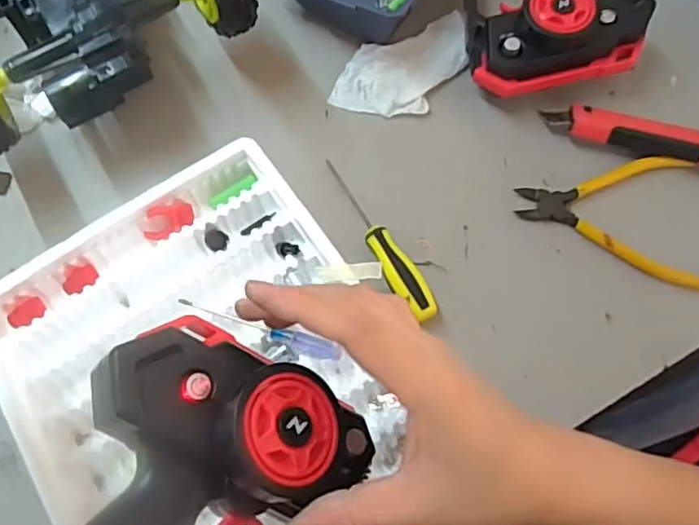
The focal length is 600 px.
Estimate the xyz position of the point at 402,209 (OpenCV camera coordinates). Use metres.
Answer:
(0.043, -0.046, 0.503)

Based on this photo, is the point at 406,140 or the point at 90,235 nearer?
the point at 90,235

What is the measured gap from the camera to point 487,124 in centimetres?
52.0

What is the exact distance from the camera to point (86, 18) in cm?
41.9

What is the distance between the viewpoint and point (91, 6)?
42.1cm

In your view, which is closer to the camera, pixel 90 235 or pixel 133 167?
pixel 90 235

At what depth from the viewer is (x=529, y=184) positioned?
50.5 cm

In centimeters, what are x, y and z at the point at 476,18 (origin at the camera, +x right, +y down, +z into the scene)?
(10.7, -20.9, 50.6)

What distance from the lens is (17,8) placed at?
432 millimetres

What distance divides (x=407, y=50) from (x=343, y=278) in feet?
0.758

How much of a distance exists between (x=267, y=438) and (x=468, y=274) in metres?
0.261

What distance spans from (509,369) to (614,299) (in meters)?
0.099

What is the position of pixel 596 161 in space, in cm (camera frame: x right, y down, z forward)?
(20.2, -8.5, 50.9)

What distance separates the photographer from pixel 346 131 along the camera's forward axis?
51.6cm

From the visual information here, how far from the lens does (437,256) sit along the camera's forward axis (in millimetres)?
487

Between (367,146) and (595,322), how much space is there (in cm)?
22.7

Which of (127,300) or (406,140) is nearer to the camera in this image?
(127,300)

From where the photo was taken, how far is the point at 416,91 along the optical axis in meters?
0.518

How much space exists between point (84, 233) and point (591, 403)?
15.77 inches

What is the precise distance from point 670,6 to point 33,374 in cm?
61.0

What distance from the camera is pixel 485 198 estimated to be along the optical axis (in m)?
0.503
